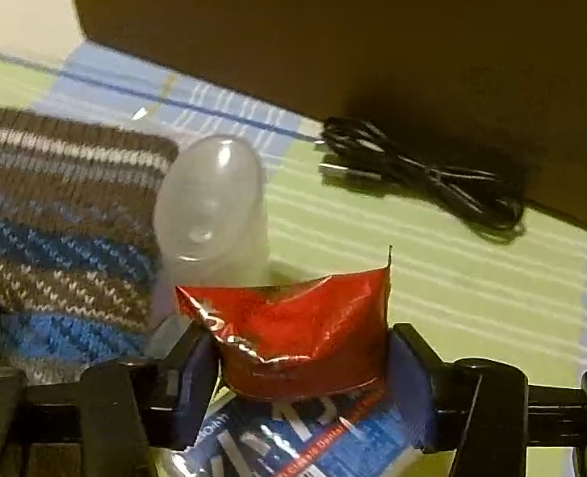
Which has the lower depth value, the red snack packet at (296,336) or the blue-and-white sachet at (296,453)? The red snack packet, I think.
Tell me the distance between the camera and the surface at (535,470). I'd estimate 7.4in.
What's the distance from my viewpoint to the surface at (137,460)? Close to 2.8in.
